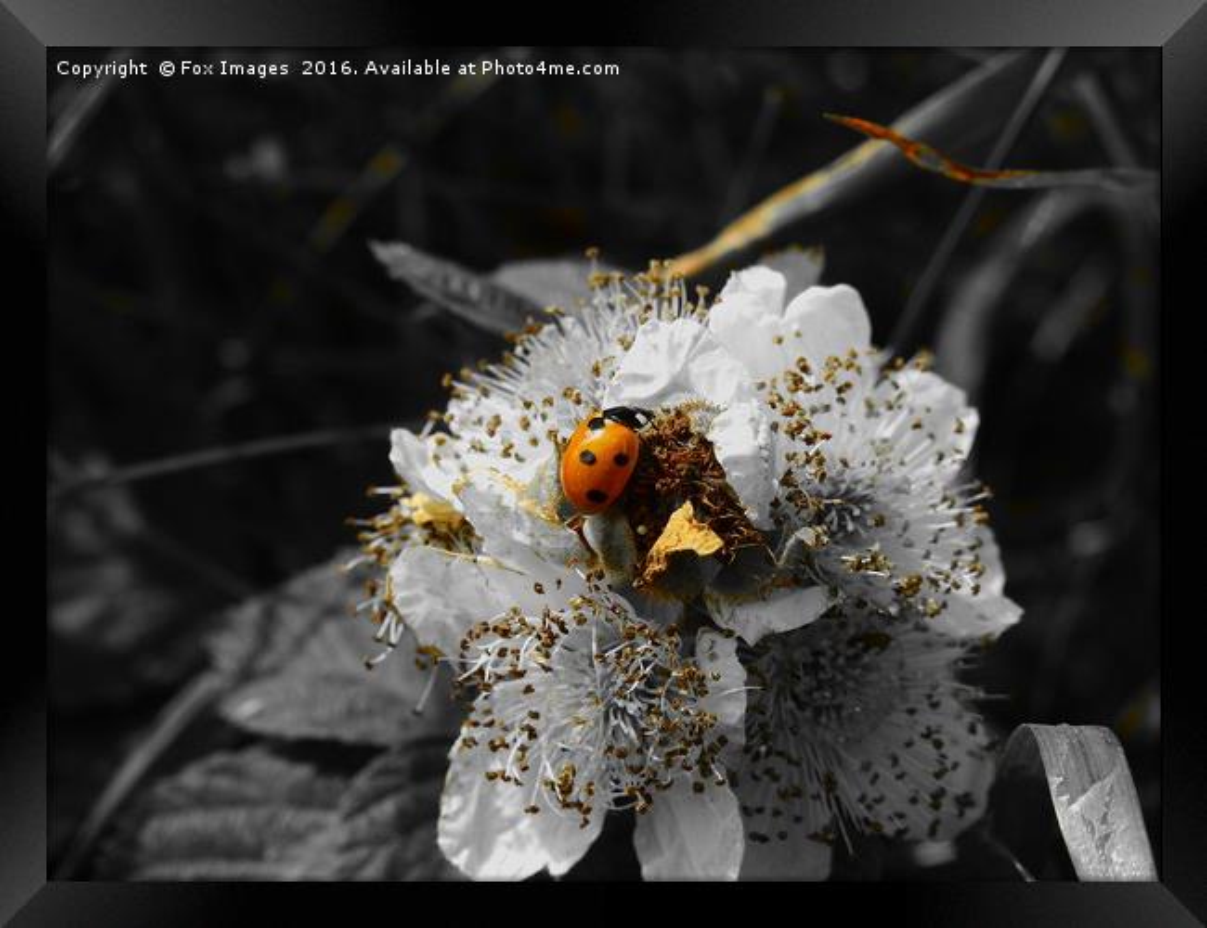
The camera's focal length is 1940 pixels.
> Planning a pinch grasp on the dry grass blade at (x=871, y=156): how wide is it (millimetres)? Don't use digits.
Three millimetres.
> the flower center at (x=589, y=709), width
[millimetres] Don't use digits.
Seventeen millimetres.
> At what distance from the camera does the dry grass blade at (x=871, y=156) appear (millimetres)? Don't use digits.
One hundred forty-four millimetres.
